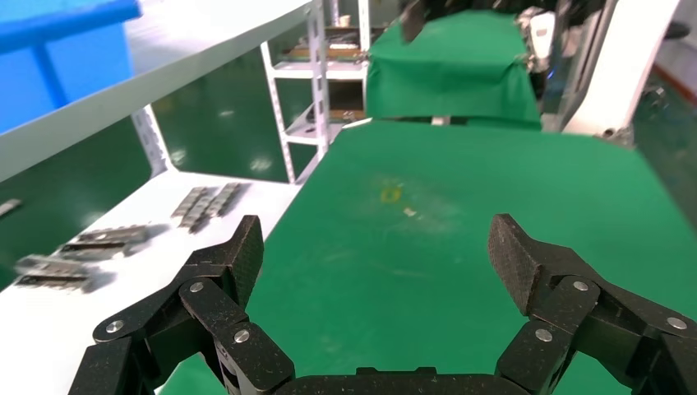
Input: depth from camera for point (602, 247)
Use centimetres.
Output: 51.5
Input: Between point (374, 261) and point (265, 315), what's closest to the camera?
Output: point (265, 315)
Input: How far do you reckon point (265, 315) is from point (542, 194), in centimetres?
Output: 49.7
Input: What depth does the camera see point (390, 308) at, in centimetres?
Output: 45.7
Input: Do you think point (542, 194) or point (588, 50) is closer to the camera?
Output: point (542, 194)
